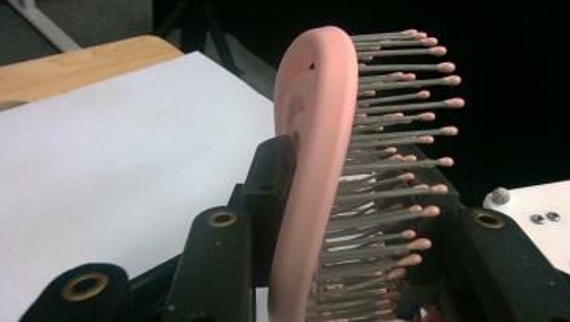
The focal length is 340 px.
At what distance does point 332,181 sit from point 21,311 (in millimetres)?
277

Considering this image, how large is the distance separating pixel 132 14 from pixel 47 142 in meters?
1.649

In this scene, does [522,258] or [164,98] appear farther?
[164,98]

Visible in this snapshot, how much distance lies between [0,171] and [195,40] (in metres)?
1.303

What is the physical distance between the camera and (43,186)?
30.7cm

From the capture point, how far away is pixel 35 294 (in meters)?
0.250

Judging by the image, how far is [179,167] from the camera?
0.364 meters

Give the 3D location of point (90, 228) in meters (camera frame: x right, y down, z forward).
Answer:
(-0.163, 0.056, 0.293)

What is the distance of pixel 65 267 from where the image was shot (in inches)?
10.50

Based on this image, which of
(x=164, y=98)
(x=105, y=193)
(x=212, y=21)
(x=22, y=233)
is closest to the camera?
(x=22, y=233)

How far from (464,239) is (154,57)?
53.3 centimetres

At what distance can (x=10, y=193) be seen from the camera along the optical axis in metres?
0.294

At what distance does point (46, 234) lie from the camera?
0.280 m

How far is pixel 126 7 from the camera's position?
69.39 inches

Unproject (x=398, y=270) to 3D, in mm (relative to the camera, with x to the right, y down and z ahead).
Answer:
(27, 26, 80)

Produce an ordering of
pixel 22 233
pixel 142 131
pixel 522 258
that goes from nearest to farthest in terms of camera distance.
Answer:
1. pixel 522 258
2. pixel 22 233
3. pixel 142 131

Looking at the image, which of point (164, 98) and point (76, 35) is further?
point (76, 35)

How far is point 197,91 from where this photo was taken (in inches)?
18.04

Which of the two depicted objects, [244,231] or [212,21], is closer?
[244,231]

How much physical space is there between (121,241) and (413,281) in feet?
0.892

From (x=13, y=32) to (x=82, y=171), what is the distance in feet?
4.775

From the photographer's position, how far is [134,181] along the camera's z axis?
337mm

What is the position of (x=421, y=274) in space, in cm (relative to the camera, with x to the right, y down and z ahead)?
(3.4, 2.8, 8.2)
